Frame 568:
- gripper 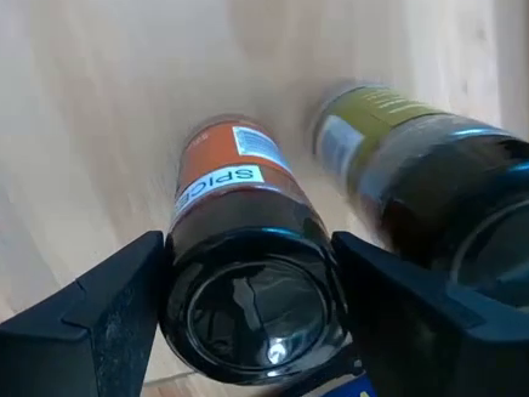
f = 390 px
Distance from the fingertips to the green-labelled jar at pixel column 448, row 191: 5.0 centimetres.
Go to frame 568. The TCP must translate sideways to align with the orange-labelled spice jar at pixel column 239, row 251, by 0.5 centimetres to the left.
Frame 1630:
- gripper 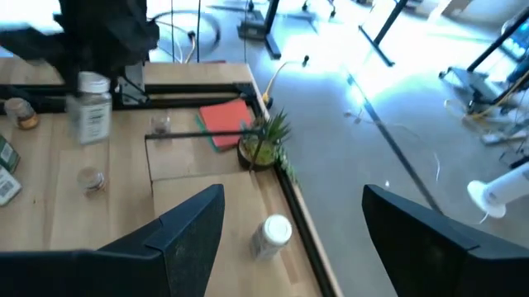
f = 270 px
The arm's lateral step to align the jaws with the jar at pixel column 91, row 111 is 27.4 centimetres to the left.
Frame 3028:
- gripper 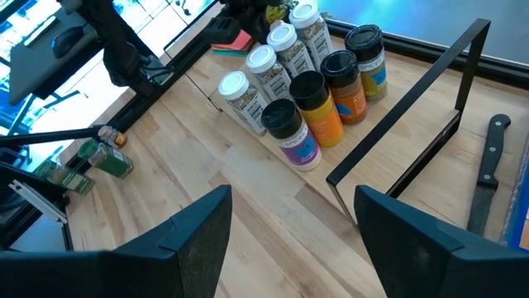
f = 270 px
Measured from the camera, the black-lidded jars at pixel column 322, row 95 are 31.2 centimetres away.
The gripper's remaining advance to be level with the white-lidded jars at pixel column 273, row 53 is 31.1 centimetres.
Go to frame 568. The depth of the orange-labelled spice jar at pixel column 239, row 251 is 8.2 centimetres.
